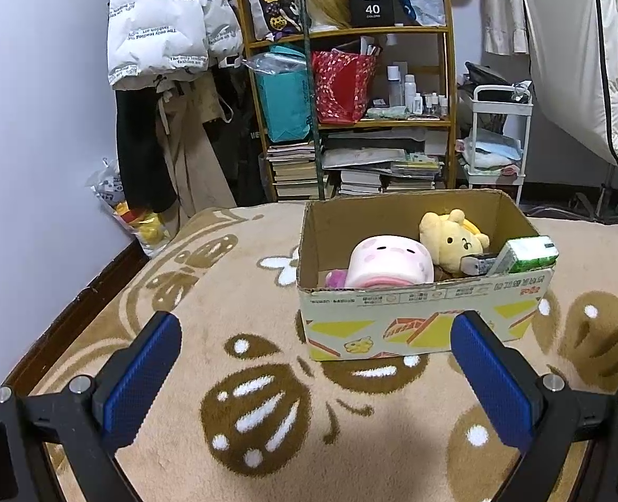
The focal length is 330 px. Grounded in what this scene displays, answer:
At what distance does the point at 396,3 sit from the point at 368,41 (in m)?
0.18

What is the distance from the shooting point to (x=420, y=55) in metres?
1.04

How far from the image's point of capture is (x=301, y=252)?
0.30m

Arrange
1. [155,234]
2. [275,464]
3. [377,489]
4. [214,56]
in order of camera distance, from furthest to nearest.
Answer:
[155,234]
[214,56]
[275,464]
[377,489]

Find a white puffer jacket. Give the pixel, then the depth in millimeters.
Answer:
(163, 14), 631 millimeters

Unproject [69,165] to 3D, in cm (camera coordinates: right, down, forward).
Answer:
(-85.7, -28.1, 89.7)

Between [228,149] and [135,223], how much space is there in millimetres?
460

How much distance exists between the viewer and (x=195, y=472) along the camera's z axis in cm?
23.5

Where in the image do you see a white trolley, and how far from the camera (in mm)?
[498,146], 882 mm

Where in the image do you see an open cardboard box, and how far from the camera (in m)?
(427, 314), 0.271 m

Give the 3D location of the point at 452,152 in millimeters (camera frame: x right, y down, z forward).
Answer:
(493, -330, 997)

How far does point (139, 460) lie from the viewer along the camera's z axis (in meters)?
0.24

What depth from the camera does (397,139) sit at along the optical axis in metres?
1.10

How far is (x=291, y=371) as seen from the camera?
31.9cm

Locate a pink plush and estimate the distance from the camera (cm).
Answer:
(390,263), 25.9 cm

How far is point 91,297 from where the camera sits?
104.9 centimetres

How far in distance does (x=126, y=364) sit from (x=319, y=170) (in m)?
1.00

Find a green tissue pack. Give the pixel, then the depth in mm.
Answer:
[529, 254], 234 mm

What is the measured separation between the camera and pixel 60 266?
3.006 ft

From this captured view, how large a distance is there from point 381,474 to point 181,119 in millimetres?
1113

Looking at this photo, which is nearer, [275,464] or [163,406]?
[275,464]

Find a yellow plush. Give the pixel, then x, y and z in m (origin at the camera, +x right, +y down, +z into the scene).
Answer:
[453,240], at (0.159, -0.009, 0.335)
